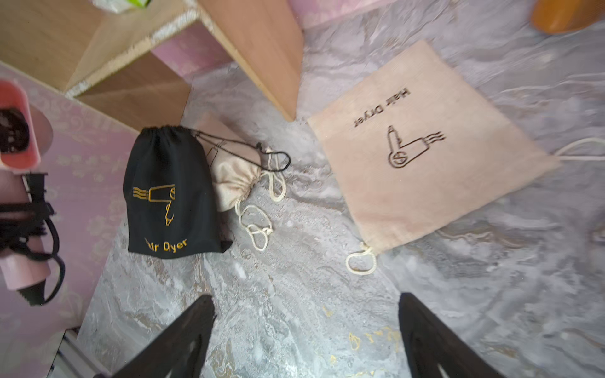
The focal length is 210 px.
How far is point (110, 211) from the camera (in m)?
0.61
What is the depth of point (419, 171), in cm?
27.6
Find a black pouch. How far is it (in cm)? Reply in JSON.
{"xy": [169, 189], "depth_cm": 35.1}
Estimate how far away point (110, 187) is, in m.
0.61
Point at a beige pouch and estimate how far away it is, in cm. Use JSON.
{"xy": [427, 154], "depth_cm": 27.8}
